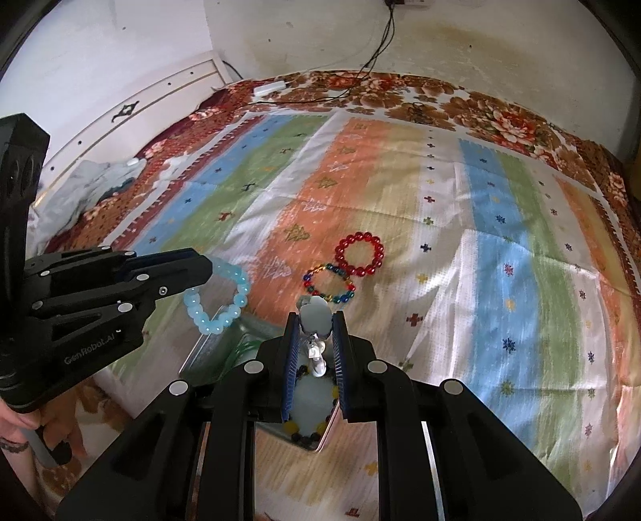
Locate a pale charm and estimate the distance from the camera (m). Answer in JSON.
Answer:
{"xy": [317, 311], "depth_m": 0.121}

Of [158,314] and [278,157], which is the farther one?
[278,157]

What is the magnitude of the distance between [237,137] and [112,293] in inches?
27.36

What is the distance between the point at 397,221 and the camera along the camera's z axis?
0.366 metres

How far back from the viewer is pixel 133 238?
0.408 metres

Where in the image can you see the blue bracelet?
(217, 303)

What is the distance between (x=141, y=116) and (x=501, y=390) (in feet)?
4.267

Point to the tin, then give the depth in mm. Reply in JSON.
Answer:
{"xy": [208, 348], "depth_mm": 217}

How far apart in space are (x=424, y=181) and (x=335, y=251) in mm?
241

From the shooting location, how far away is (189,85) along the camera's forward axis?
0.825 meters

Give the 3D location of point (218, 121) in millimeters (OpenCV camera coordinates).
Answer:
(-372, -520, 748)

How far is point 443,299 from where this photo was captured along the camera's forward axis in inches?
11.05

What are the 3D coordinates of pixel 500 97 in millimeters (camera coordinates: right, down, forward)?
(714, -648, 603)

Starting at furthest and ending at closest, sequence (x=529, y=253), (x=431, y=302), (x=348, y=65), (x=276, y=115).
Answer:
(x=348, y=65), (x=276, y=115), (x=529, y=253), (x=431, y=302)

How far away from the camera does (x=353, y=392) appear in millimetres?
68

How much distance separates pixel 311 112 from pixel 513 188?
0.626 metres

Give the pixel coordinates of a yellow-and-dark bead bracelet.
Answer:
[310,430]

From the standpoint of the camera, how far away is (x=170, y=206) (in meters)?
0.459

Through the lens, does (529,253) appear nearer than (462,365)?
No

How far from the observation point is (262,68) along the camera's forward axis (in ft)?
3.042

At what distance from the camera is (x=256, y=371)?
0.073m
